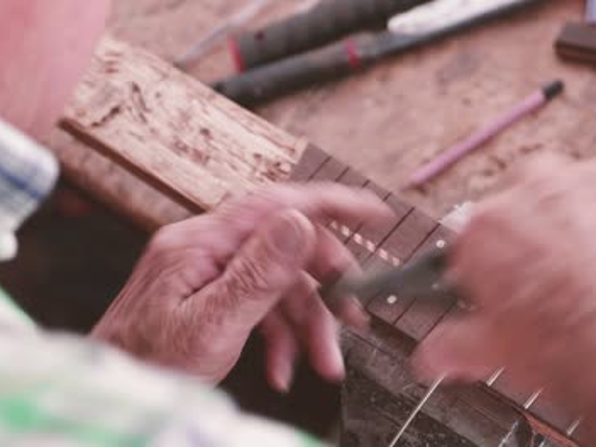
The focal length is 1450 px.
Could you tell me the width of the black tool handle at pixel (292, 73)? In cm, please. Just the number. 2.6
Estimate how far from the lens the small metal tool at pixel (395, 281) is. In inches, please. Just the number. 37.7
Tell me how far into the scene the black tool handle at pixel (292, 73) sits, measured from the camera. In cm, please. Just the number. 117.4
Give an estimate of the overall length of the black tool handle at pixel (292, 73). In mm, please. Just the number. 117
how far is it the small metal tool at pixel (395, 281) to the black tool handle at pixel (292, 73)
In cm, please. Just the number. 28.1
